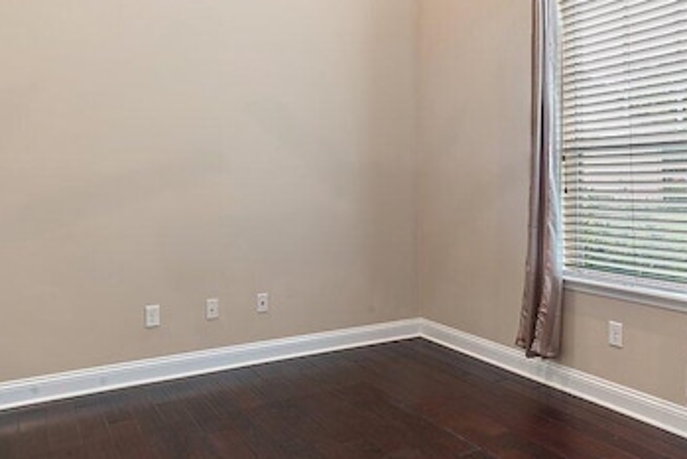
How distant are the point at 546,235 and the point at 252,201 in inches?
70.4

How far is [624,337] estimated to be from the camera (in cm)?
281

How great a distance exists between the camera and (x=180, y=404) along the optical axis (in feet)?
9.70

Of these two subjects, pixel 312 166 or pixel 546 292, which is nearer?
pixel 546 292

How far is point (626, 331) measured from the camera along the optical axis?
110 inches

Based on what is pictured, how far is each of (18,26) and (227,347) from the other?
215cm

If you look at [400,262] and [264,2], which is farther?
[400,262]

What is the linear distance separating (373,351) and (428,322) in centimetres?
56

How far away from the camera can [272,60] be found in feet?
11.5

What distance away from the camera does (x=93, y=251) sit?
10.1 feet

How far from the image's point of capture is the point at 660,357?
8.72ft

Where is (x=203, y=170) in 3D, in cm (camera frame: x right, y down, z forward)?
(-85, -37, 334)

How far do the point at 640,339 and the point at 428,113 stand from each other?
2071 millimetres

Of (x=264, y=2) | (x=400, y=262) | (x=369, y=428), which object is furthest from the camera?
(x=400, y=262)

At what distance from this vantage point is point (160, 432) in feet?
8.68

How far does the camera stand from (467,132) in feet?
12.1

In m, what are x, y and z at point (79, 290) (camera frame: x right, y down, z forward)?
(-1.45, 0.32, 3.06)

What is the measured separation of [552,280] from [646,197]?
68cm

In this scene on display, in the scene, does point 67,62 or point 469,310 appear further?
point 469,310

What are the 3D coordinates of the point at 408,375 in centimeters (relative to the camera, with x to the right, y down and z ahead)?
(39, 86, 338)

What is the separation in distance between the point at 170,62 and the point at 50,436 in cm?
205

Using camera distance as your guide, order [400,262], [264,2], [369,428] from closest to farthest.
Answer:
[369,428] < [264,2] < [400,262]

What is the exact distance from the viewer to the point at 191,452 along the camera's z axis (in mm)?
2455
